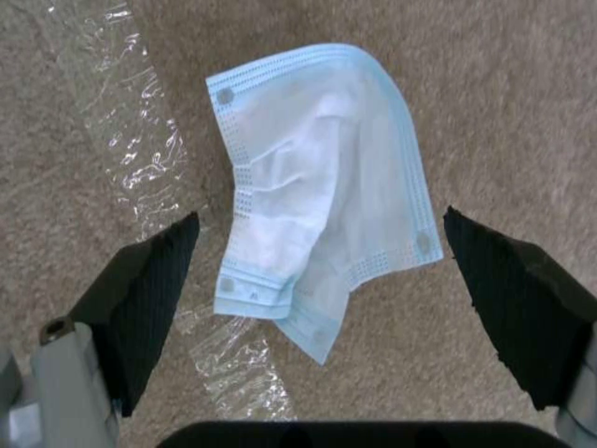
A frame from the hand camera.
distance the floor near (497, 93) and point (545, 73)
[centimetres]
~5.7 cm
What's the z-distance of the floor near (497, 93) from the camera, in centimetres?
~25.7 cm
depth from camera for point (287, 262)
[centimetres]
~15.9 cm
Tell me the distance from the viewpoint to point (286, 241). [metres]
~0.159 m
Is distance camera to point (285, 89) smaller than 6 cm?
no
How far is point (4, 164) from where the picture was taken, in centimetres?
~16.7 cm
